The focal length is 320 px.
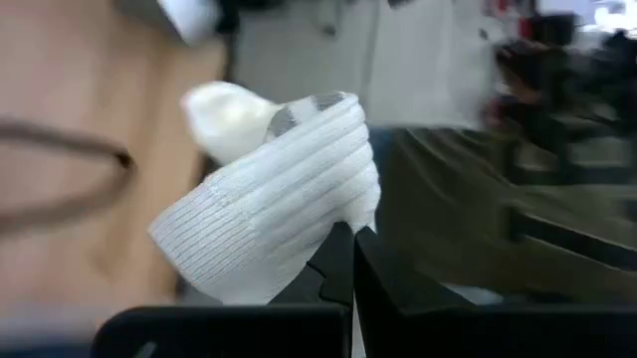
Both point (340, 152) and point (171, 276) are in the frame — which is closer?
point (340, 152)

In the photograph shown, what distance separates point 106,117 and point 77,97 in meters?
0.031

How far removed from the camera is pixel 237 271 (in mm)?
109

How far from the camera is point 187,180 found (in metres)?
0.418

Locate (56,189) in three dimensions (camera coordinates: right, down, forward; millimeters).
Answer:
(-257, 7, 309)

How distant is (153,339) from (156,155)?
397 mm

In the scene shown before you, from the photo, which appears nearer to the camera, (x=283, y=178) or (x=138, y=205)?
(x=283, y=178)

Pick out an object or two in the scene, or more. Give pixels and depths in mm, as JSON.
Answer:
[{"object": "white sock", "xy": [269, 204], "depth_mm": 108}]

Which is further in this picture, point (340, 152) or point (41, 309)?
point (41, 309)

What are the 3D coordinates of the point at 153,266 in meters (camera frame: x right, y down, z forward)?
(-0.201, 0.101, 0.385)

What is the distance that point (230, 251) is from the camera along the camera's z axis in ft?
0.349

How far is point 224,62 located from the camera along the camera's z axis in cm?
46.1

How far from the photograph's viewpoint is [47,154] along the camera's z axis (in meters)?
0.303

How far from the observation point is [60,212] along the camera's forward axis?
1.021ft

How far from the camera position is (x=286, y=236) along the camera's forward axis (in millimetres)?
110

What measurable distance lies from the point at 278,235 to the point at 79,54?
0.348 meters

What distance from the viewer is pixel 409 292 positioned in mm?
62
